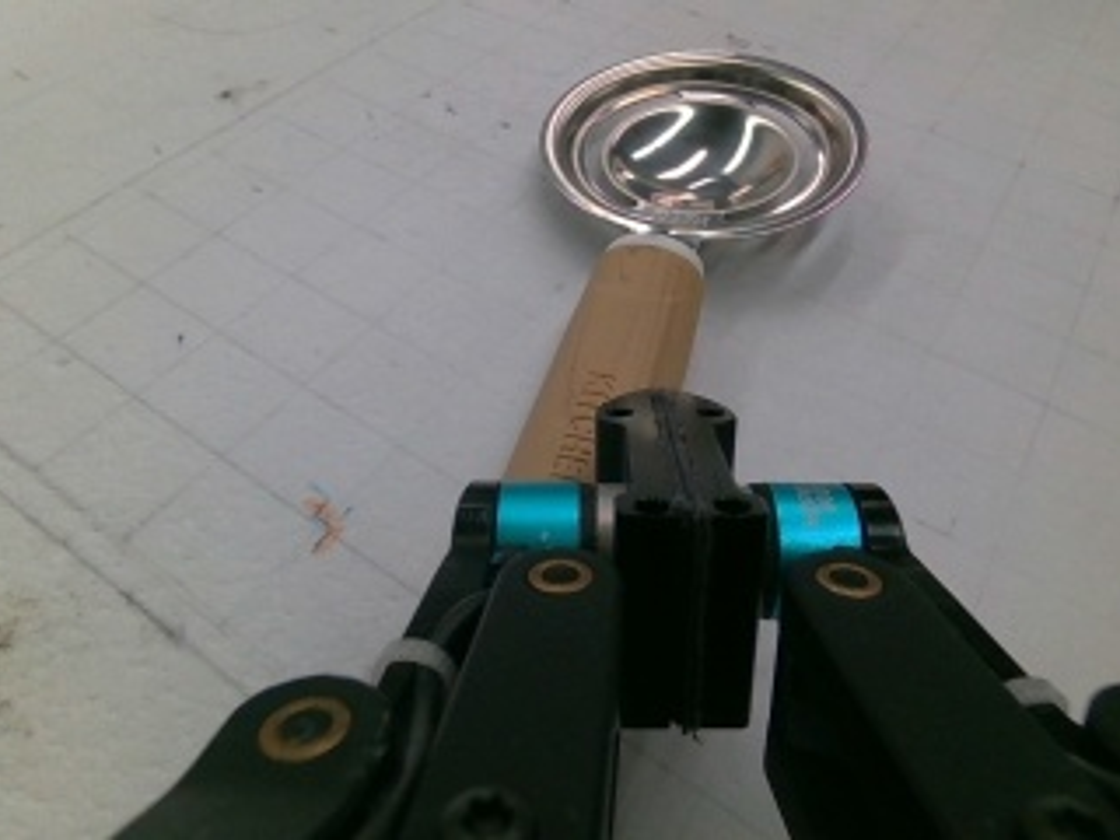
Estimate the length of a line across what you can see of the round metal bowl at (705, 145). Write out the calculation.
Physical size ≈ 7.6 cm
Opposite edges: (544, 148), (866, 148)
Apparent size = 866 - 544 = 322 px
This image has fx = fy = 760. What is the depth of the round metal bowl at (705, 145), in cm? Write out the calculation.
Depth = focal length × physical size / apparent size = 760 × 7.6 / 322 = 17.9 cm
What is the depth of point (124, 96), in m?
0.198
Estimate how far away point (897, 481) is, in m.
0.135
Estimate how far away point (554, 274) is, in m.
0.164
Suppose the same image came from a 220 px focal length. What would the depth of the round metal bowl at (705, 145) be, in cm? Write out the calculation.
Depth = focal length × physical size / apparent size = 220 × 7.6 / 322 = 5.2 cm
